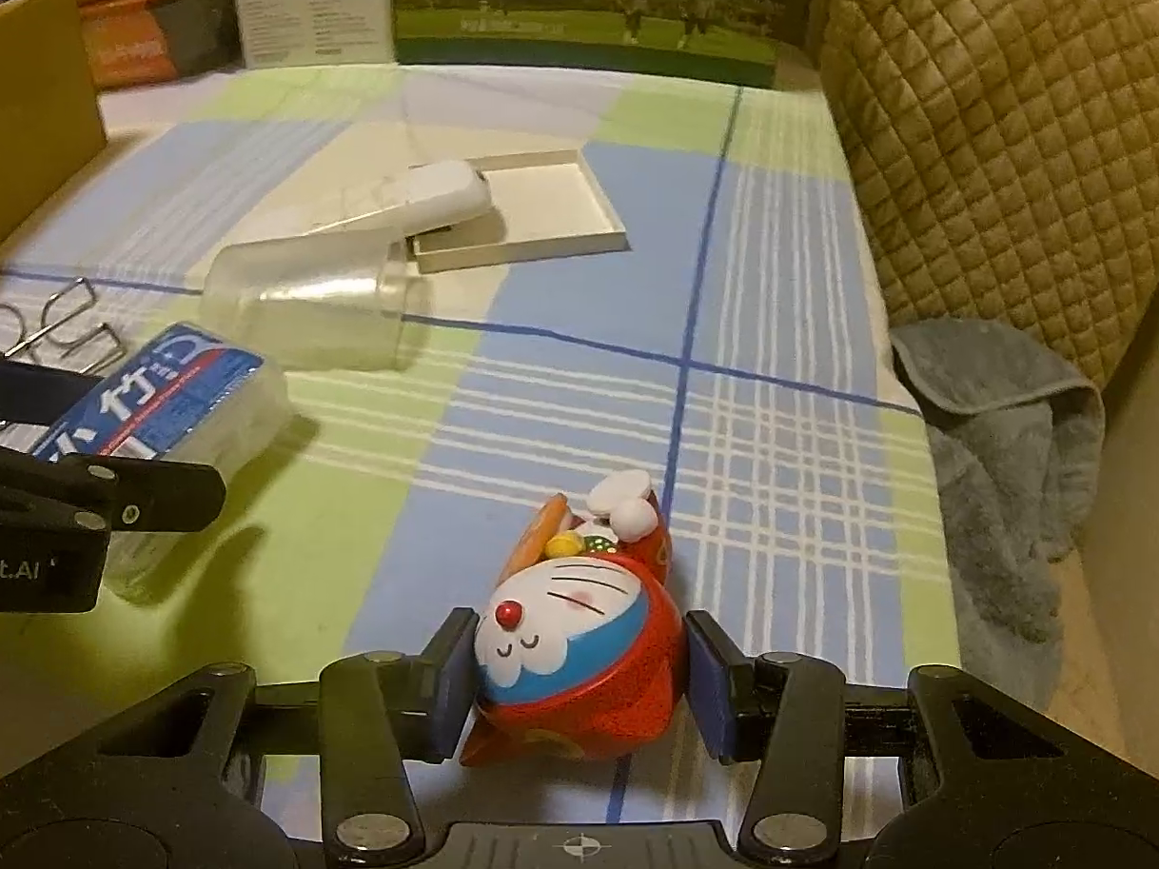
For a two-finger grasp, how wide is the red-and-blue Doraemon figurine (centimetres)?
3.5 cm

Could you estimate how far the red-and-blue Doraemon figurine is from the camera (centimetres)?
11.6 cm

